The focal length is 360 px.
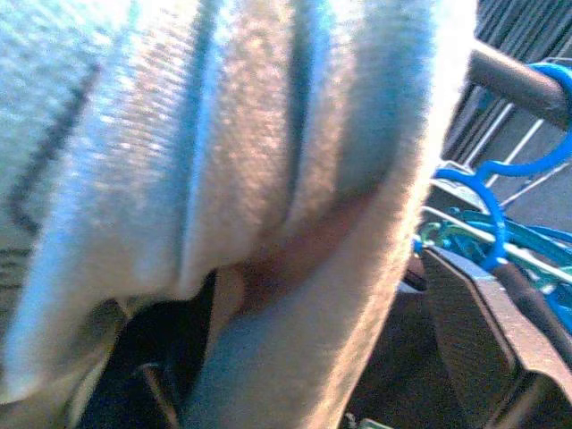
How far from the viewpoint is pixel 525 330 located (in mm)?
76

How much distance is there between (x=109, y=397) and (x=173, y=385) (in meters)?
0.01

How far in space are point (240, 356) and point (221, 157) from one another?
0.133 feet

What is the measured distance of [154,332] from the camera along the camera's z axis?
0.07 m

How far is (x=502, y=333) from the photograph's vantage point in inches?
2.88

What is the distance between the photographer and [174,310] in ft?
0.22

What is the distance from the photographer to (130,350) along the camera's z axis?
0.07m

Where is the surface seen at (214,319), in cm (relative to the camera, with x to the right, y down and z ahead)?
(-1.4, 2.2, 7.1)

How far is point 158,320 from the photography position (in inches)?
2.66

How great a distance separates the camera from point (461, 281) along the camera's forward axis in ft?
0.28

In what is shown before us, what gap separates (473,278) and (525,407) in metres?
0.03

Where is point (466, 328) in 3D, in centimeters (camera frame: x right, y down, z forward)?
(4.1, 2.7, 8.2)

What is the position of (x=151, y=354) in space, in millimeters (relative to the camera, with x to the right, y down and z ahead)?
(-26, 28, 69)

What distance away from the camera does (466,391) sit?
0.08 metres

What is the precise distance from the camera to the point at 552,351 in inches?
2.89

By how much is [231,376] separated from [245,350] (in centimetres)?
1.4
